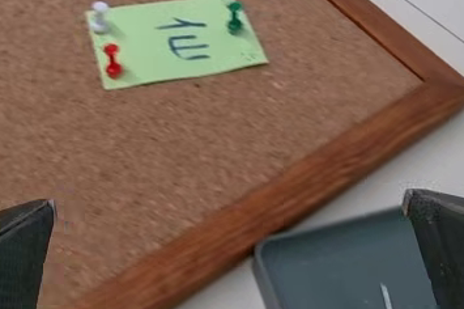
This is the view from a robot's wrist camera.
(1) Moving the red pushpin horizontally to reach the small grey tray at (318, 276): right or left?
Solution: Right.
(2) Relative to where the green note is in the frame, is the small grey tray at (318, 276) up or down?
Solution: Down.
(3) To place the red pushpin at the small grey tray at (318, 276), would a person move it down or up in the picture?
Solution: Down.
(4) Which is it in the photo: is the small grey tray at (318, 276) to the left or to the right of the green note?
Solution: Right.
